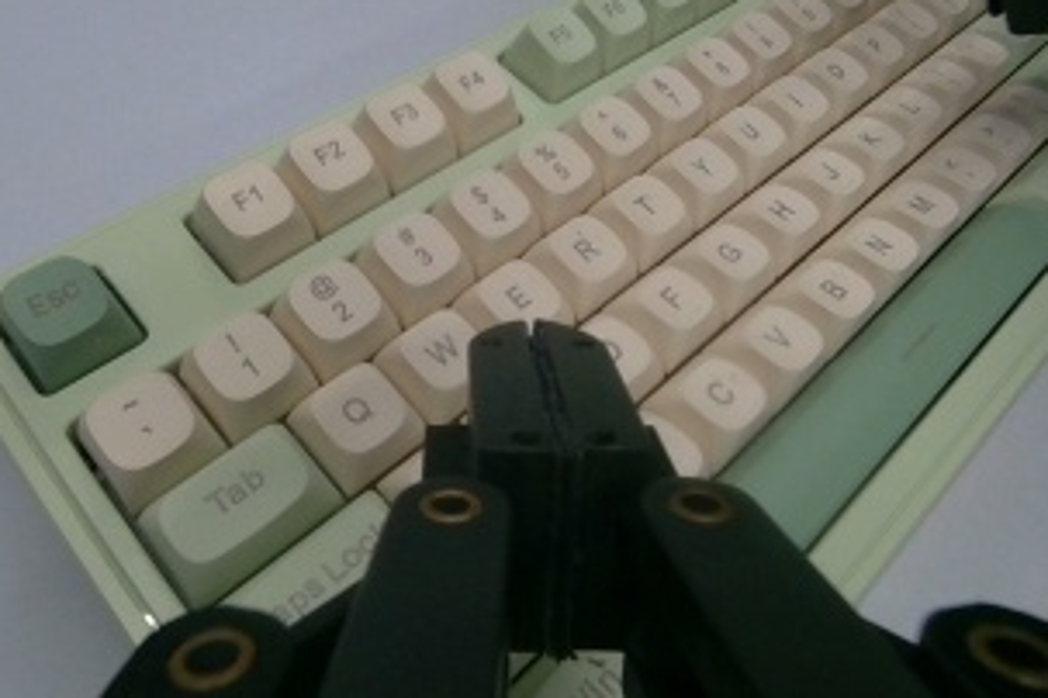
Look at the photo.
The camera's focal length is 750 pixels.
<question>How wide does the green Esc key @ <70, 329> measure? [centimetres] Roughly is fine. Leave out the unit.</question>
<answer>2</answer>
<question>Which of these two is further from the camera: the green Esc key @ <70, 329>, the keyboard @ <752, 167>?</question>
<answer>keyboard</answer>
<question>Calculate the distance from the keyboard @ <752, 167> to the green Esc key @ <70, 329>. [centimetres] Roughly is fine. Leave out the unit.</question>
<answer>14</answer>
